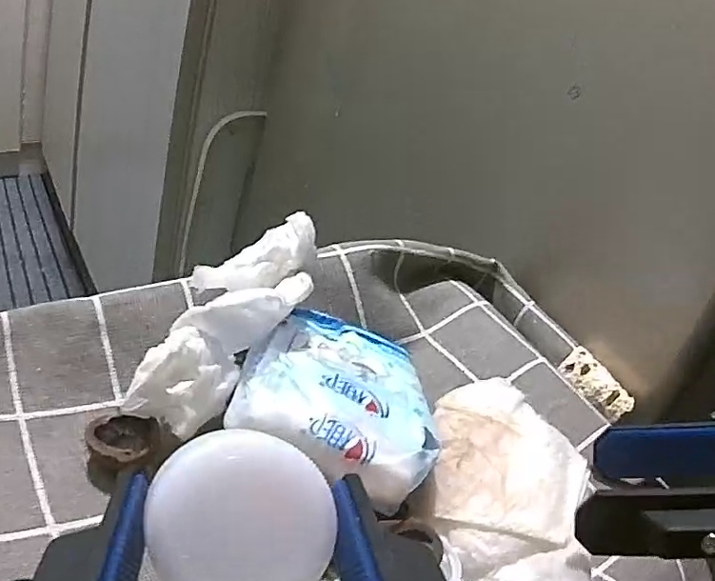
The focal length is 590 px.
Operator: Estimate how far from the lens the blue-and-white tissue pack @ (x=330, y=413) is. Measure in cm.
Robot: It's 14.8 cm away.
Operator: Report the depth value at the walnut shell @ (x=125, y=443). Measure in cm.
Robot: 14.7 cm.
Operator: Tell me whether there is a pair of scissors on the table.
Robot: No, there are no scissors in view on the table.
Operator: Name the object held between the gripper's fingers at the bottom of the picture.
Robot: A smooth, round white object, like a lid
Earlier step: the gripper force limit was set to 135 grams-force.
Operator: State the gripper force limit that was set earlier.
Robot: The gripper force limit was set to 135 grams-force.
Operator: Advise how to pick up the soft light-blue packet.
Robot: Grip it gently around its sides without squashing it.
